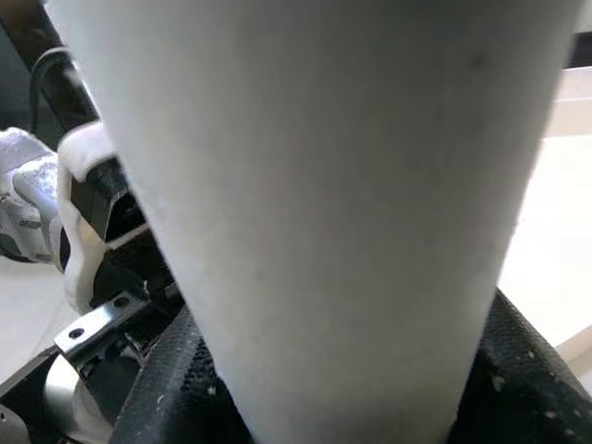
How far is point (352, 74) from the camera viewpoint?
0.118 ft

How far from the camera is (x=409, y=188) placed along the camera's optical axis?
43 millimetres

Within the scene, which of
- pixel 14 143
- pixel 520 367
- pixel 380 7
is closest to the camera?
pixel 380 7

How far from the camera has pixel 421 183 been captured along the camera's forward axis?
4.2 cm

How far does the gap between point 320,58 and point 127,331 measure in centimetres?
15.6

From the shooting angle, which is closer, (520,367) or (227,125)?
(227,125)

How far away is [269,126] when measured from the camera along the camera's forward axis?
0.039 meters

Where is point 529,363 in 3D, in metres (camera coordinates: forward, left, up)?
(0.061, -0.035, -0.021)

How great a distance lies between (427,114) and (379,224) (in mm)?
13

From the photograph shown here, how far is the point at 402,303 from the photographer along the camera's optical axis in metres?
0.052

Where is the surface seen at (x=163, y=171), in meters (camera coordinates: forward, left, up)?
(0.046, 0.015, 0.006)

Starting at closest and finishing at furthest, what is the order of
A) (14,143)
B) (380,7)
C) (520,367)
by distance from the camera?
1. (380,7)
2. (520,367)
3. (14,143)

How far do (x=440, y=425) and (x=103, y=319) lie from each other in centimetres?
14.1

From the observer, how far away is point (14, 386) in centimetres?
26.1

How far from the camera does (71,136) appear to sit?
0.136m

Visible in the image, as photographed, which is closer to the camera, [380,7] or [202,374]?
[380,7]

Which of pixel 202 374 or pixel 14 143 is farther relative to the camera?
pixel 14 143

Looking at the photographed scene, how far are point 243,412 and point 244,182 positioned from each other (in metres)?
0.038

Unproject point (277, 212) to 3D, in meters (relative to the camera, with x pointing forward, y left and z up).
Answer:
(0.044, 0.002, 0.001)

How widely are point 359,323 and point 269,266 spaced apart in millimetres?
14

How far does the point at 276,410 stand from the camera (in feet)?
0.191

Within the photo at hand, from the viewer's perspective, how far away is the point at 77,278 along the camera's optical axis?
0.565 ft

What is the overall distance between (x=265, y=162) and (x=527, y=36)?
26mm
